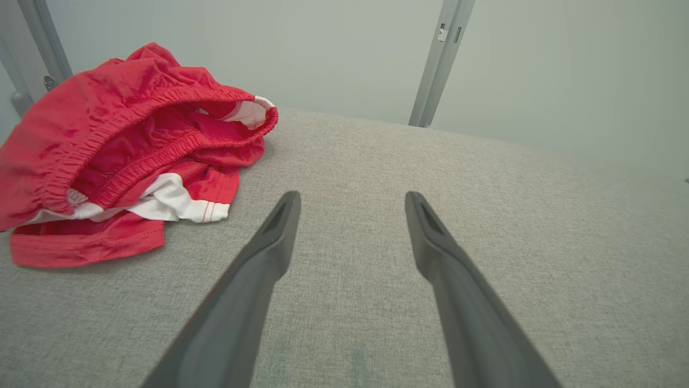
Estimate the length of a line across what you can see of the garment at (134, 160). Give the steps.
True size ≈ 12.8 cm
Edges: (94, 68), (164, 229)
Size in the image = sqrt((164 - 94)^2 + (229 - 68)^2) = 176 px
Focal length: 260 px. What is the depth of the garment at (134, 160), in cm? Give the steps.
Distance from the camera = focal length * true size / size in the image = 260 * 12.8 / 176 = 18.9 cm
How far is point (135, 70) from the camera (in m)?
0.189
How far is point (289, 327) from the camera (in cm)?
16.0
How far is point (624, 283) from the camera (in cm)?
21.7
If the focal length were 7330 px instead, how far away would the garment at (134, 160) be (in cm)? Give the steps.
Distance from the camera = focal length * true size / size in the image = 7330 * 12.8 / 176 = 533.1 cm
